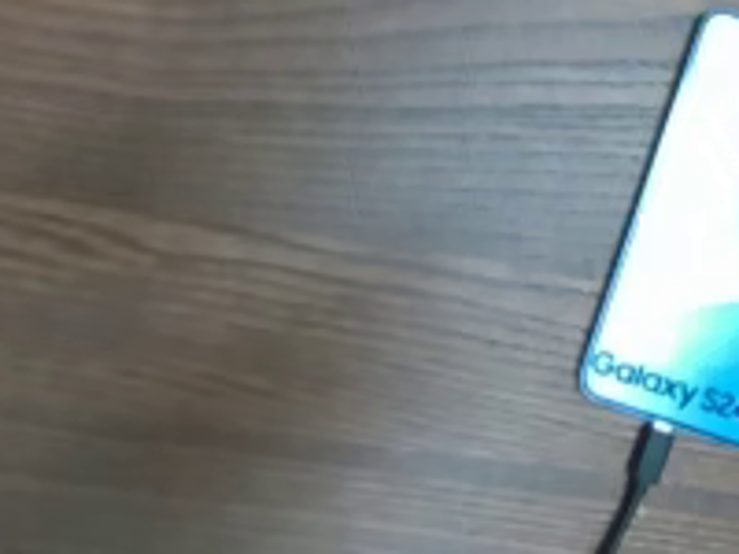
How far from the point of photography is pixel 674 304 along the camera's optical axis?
1.472 feet

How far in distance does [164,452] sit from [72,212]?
0.092 metres

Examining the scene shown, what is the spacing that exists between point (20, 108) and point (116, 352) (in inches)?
3.65

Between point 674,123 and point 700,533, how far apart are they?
0.159 metres

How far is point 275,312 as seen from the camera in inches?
17.83

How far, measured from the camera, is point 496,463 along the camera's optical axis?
1.500 feet

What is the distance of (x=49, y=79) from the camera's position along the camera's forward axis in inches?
17.63

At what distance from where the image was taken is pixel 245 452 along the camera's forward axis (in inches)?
17.92

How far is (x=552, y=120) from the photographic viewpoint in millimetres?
452

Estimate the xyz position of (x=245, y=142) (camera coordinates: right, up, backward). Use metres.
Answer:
(-0.043, 0.050, -0.450)

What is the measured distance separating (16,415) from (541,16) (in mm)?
237

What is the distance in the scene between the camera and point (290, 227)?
45.2 cm

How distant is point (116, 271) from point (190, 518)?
0.303 feet

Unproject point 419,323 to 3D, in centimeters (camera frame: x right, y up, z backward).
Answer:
(2.0, -1.7, -45.4)

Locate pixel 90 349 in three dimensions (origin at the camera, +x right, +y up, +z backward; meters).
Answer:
(-0.096, -0.024, -0.452)

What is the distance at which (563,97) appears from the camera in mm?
452

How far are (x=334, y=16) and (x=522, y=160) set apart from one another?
8.8 cm

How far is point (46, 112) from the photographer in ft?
1.470
